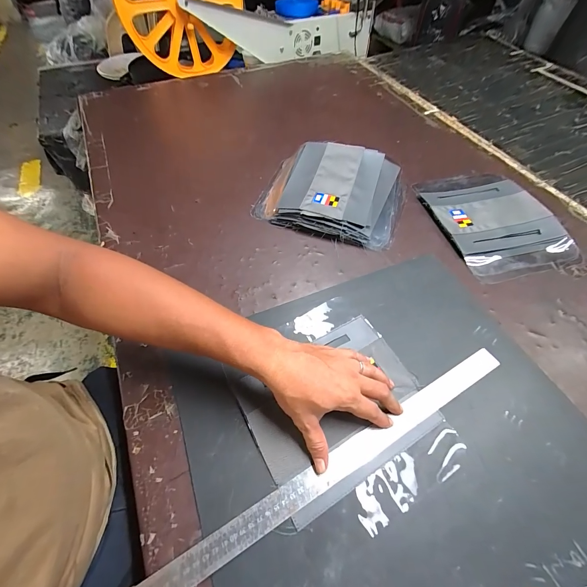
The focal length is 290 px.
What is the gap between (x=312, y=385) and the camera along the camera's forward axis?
30.5 centimetres

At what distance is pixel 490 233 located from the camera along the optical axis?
0.555m

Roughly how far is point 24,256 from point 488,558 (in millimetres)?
530

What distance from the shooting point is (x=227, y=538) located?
295 millimetres

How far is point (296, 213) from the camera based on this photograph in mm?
547

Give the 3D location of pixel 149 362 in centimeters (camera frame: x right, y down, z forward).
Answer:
(-20.1, 9.7, 40.3)

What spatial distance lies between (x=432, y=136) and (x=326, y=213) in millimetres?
468

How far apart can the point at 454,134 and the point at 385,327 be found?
2.166ft

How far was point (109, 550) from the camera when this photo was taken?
0.342 meters

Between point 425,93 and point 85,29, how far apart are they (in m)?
1.792

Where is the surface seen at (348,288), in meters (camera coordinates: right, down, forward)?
(0.092, -0.008, 0.481)

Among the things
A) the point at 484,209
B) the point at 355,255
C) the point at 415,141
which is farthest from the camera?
the point at 415,141

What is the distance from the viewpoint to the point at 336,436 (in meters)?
0.352

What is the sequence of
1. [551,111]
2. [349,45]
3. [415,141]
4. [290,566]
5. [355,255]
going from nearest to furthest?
[290,566], [355,255], [415,141], [551,111], [349,45]

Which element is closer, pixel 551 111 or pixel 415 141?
pixel 415 141

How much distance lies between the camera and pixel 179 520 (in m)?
0.308

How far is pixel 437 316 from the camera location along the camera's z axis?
0.454m

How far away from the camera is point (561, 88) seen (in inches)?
37.15

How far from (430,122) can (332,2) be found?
73.6 cm

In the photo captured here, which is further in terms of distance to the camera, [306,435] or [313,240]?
[313,240]

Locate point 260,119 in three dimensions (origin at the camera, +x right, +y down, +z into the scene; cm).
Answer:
(-9.4, -50.0, 82.7)

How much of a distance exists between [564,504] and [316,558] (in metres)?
0.278

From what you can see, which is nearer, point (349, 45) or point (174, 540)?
point (174, 540)
